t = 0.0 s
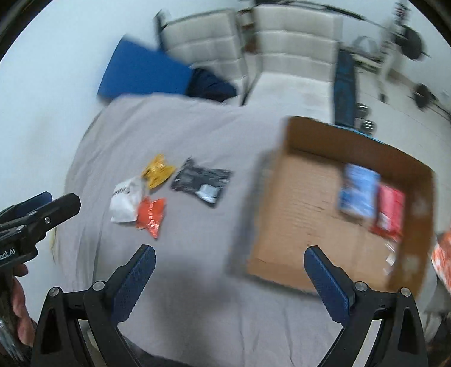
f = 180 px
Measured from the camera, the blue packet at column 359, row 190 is 11 inches away.
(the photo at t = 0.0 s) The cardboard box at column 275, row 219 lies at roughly 13 inches from the camera.
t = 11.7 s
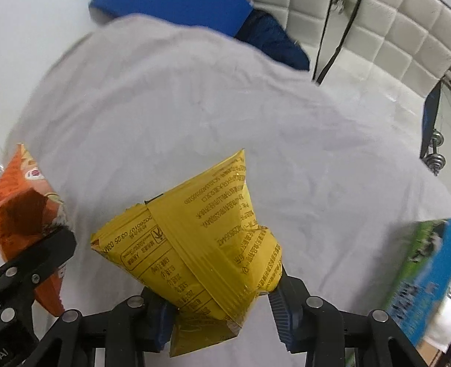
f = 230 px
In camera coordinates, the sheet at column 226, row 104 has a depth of 12 inches.
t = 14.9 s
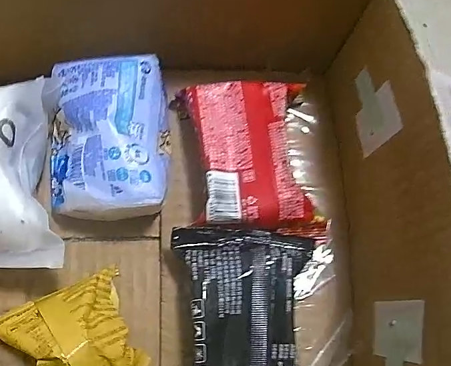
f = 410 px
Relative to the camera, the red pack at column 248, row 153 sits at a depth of 9 inches.
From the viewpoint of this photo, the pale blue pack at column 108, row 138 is 8 inches away.
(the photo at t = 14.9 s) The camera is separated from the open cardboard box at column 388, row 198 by 8 inches.
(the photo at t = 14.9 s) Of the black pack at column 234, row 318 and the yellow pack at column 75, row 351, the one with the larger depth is the black pack.
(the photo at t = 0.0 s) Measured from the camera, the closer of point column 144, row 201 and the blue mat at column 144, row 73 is point column 144, row 201.
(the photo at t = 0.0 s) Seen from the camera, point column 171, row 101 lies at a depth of 20 inches.
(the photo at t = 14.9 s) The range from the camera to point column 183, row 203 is 10 inches.
